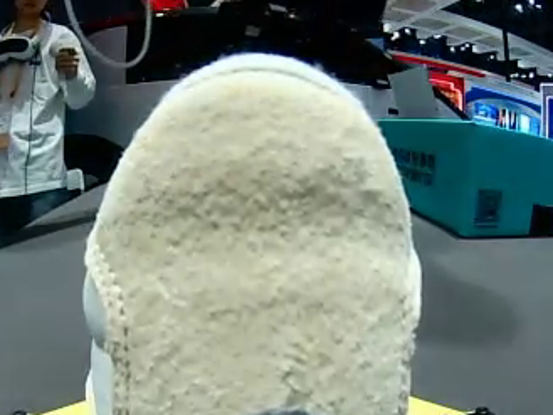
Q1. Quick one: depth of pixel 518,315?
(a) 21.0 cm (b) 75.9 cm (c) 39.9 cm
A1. (a) 21.0 cm

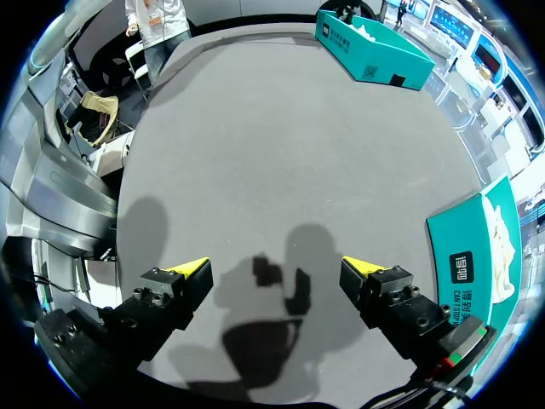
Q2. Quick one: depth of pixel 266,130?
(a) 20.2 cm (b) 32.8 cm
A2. (b) 32.8 cm

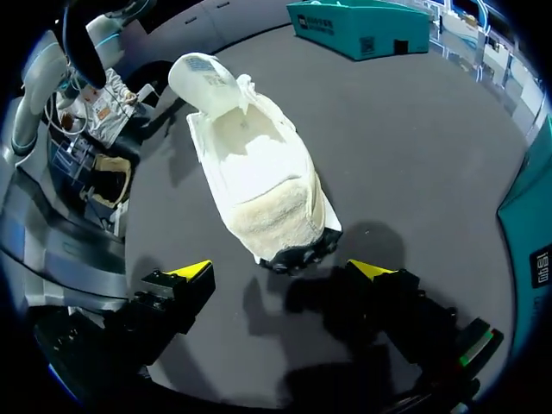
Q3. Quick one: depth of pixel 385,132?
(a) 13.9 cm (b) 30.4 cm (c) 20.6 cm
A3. (c) 20.6 cm

